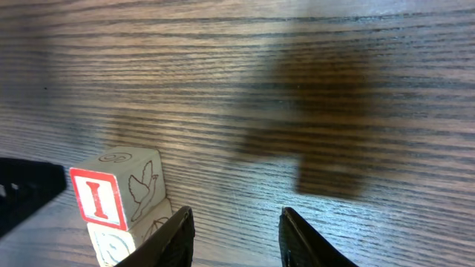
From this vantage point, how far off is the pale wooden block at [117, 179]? I'd say 10.4 cm.
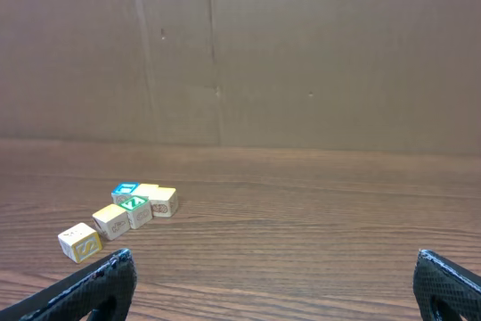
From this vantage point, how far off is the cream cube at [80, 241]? I'd say 32.9 cm.
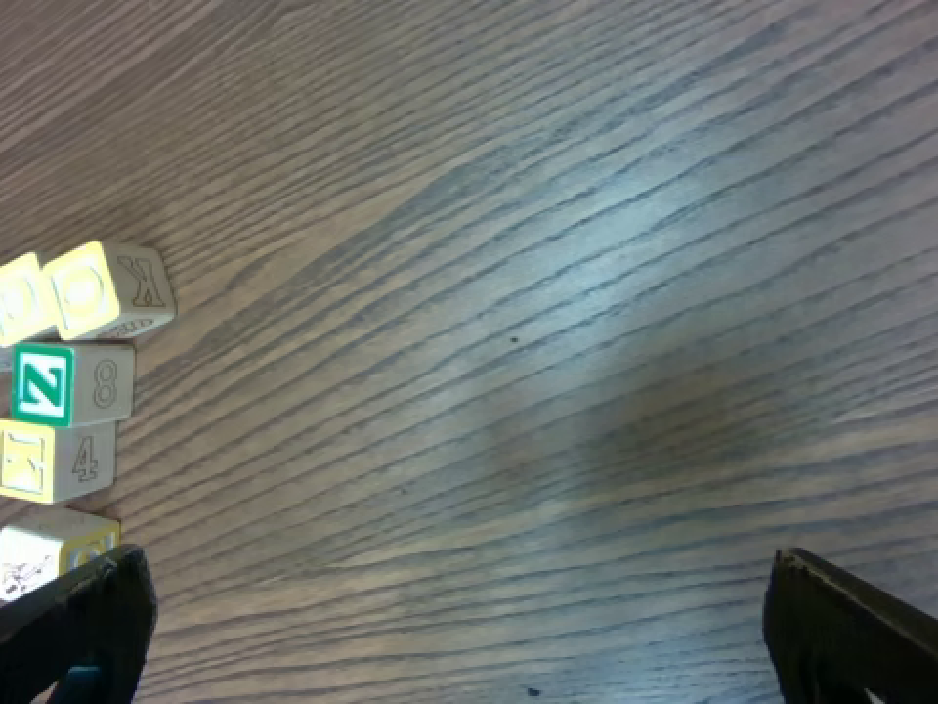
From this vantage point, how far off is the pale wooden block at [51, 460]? I'd say 23.8 cm.
